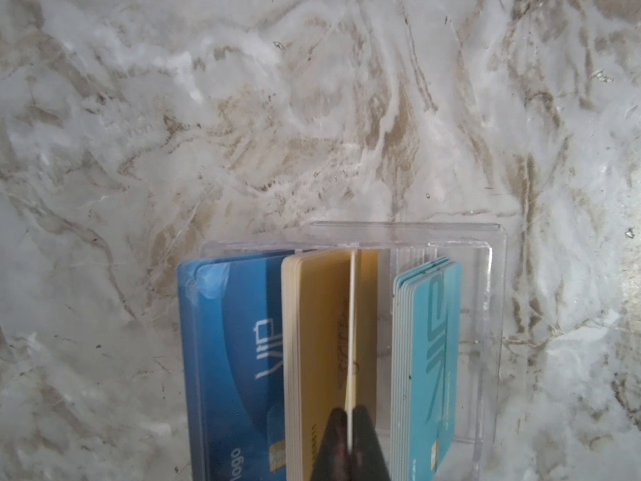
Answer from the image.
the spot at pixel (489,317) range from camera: 15.2 centimetres.
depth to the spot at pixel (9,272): 22.8 centimetres.
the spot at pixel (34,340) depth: 23.0 centimetres.
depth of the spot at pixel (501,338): 15.3 centimetres.
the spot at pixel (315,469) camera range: 7.2 centimetres.
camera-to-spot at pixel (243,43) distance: 16.8 centimetres.
